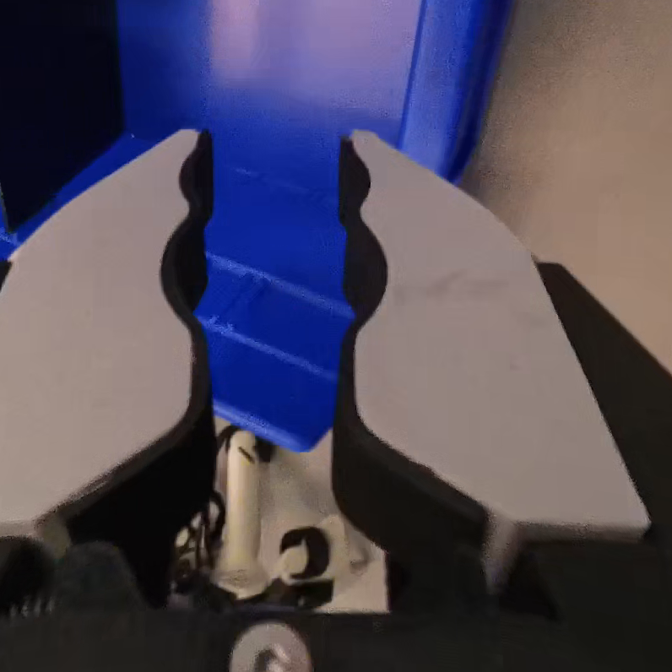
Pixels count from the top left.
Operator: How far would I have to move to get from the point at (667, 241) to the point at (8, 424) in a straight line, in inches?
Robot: 8.5
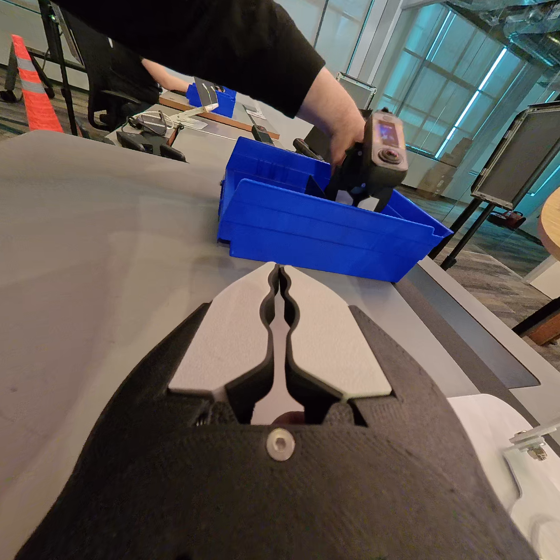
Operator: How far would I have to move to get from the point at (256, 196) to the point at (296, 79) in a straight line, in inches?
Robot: 8.1
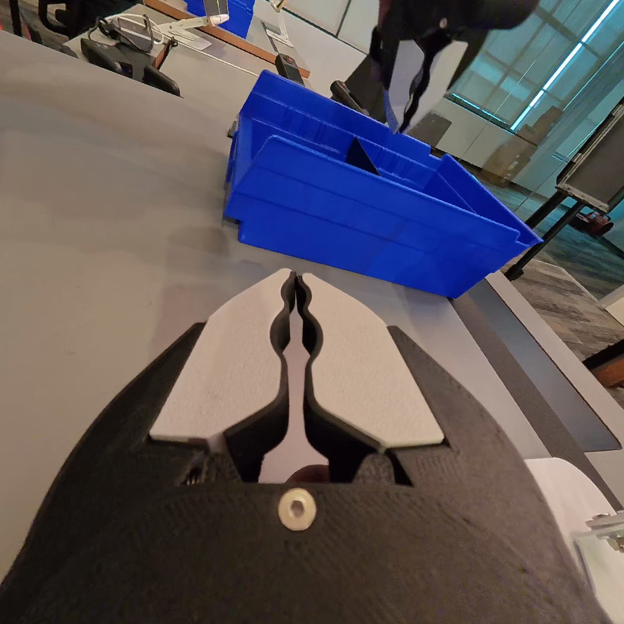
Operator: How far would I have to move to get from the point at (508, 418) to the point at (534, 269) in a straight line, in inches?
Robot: 143.7
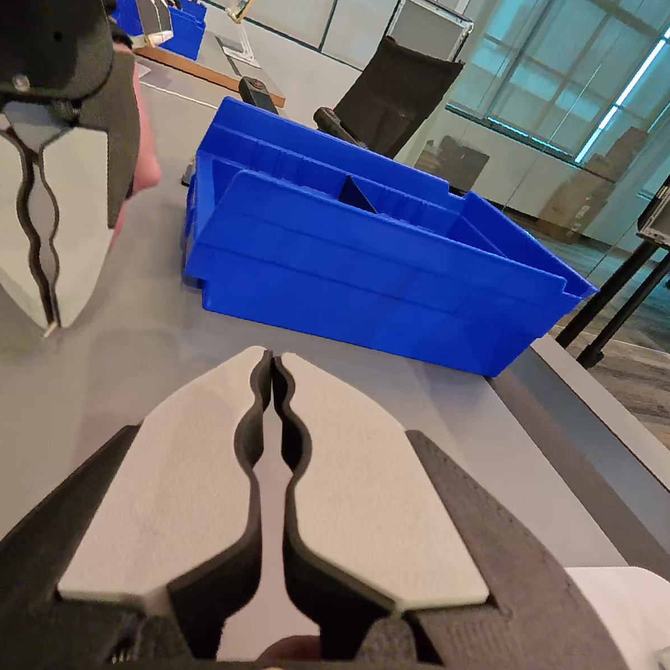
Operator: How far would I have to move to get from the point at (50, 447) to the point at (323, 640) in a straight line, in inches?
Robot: 5.4
